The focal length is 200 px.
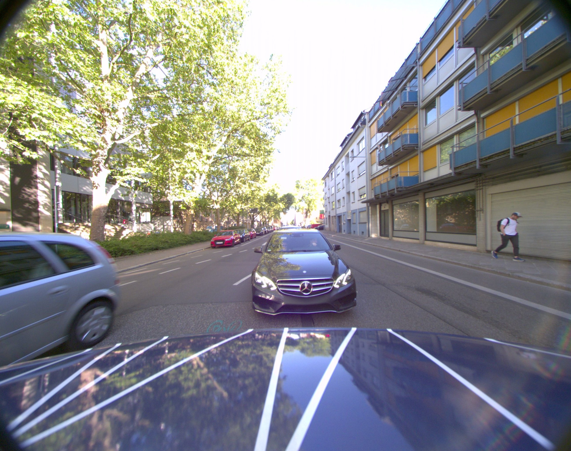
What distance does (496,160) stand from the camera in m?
7.00

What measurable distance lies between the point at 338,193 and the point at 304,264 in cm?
3268

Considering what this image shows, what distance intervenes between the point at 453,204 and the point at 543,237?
36.8ft

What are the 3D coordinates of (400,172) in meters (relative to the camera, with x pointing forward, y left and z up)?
(15.51, -8.78, 4.31)

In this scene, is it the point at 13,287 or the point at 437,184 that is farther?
the point at 437,184

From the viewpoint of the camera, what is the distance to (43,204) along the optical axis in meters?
13.7

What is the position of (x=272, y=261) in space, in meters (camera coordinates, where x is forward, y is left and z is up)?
(4.28, 0.31, -0.71)

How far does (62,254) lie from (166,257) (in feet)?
33.3

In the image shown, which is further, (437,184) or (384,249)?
(384,249)

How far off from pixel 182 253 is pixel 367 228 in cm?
1749

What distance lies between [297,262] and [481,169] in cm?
844

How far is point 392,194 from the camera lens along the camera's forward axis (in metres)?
14.2

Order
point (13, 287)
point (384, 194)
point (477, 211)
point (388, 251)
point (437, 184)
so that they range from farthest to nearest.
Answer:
point (384, 194) → point (388, 251) → point (437, 184) → point (477, 211) → point (13, 287)

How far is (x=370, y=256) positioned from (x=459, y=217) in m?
12.2

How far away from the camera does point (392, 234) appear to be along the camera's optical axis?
663 inches

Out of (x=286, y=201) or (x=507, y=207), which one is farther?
(x=286, y=201)

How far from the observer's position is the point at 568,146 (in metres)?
5.27

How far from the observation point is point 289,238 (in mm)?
5078

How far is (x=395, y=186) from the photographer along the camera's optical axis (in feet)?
44.1

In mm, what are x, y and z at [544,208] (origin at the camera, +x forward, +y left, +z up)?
(6861, -8818, 670)

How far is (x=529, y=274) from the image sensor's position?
5914mm

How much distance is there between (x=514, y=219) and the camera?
712 centimetres

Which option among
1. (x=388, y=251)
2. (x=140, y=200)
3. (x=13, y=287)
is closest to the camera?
(x=13, y=287)
